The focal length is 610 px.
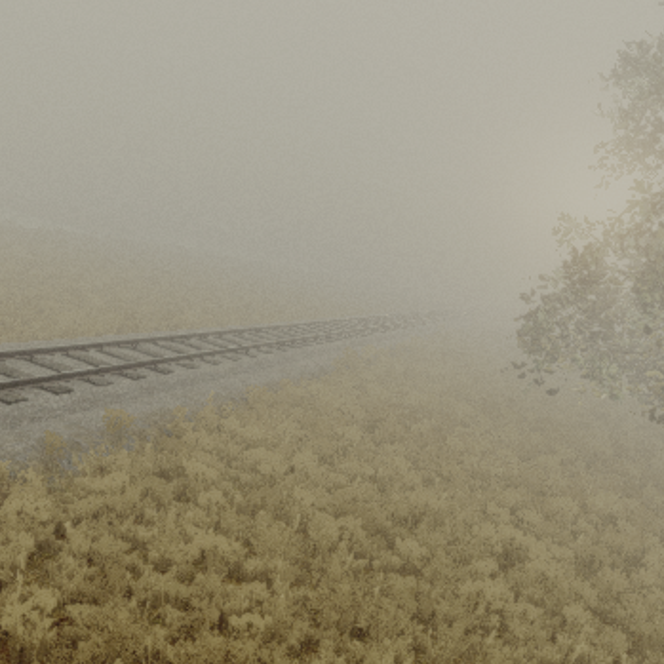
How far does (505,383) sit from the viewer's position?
2681cm

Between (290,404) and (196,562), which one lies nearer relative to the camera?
(196,562)

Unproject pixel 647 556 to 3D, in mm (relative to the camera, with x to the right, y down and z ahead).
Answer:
(5857, 4179, 10645)

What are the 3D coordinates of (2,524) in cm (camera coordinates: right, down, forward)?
(-401, 239, 745)

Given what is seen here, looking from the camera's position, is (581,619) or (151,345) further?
(151,345)

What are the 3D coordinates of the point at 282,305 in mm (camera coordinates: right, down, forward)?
(-2617, -1271, 33644)

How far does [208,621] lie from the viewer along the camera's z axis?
6.46 meters

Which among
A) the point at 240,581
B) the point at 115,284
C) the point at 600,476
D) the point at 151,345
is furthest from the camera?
the point at 115,284

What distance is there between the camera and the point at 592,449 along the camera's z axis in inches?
721

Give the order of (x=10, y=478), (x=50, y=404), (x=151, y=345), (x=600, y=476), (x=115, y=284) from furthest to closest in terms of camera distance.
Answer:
(x=115, y=284), (x=151, y=345), (x=600, y=476), (x=50, y=404), (x=10, y=478)

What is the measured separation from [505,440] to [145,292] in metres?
17.5

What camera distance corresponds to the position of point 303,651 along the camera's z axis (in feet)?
22.4

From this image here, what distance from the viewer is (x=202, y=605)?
669cm

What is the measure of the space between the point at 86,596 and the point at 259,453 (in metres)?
4.86

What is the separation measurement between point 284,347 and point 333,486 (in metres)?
10.4

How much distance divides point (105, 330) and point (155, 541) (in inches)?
474

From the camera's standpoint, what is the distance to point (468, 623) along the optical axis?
7.64 m

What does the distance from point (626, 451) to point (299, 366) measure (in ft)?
35.6

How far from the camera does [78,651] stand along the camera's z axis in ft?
18.4

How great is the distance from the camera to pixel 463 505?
11.7 m

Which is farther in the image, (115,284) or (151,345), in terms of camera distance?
(115,284)

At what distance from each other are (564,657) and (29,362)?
11.6m

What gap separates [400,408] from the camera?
17.7 m
